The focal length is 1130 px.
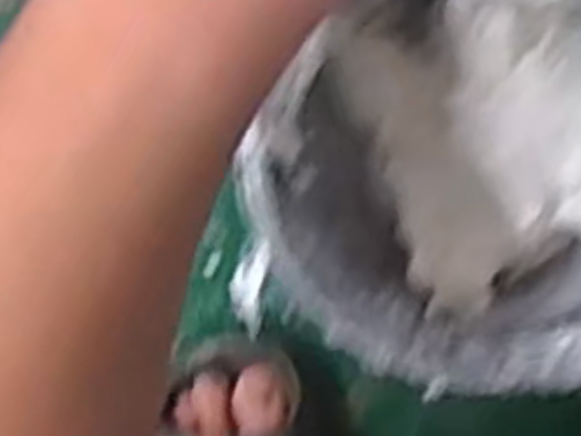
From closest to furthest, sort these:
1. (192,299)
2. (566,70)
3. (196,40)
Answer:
1. (196,40)
2. (566,70)
3. (192,299)

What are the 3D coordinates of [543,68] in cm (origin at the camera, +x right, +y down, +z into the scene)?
(13.9, -8.3, 64.0)

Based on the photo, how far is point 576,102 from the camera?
25.28 inches

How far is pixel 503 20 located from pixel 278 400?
0.860 feet

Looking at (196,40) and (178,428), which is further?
(178,428)

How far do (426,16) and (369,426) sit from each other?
0.257 meters

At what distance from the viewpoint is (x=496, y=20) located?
2.074ft

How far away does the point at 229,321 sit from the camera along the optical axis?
0.722m

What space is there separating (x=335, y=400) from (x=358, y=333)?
0.700 ft

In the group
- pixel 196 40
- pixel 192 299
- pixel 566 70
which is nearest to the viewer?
pixel 196 40

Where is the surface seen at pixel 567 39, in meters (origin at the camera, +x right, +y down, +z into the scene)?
(0.154, -0.100, 0.646)

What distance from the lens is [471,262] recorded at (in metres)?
0.646

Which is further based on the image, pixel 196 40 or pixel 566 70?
pixel 566 70

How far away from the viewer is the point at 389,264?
0.670m

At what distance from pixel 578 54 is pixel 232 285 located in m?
0.252

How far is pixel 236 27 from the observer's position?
17.7 cm

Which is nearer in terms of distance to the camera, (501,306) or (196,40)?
(196,40)

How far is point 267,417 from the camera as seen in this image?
69.6 cm

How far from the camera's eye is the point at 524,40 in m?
0.641

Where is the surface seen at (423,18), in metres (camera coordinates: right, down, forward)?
(0.079, -0.120, 0.685)

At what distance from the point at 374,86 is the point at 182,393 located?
0.222 m

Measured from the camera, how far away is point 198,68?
0.585ft

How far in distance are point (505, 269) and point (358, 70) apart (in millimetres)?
145
